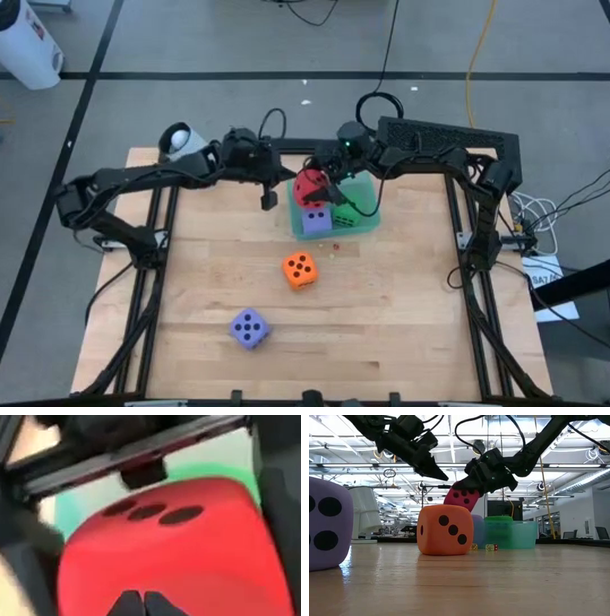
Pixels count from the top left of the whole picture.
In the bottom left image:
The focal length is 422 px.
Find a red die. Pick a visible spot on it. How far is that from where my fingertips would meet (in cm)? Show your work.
Where the fingertips would meet: pixel (142, 607), depth ~ 11.0 cm
Red die: pixel (184, 576), depth ~ 13.7 cm
Ahead = object depth - fingertip depth = 13.7 - 11.0 = 2.7 cm
Right of the fingertips ~ 1.6 cm
Down from the fingertips ~ -0.5 cm
Total distance = sqrt(ahead**2 + right**2 + down**2) = sqrt(2.7**2 + 1.6**2 + (-0.5)**2) = 3.2 cm
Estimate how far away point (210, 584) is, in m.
0.135
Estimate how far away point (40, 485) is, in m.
0.187
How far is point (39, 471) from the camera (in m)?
0.187
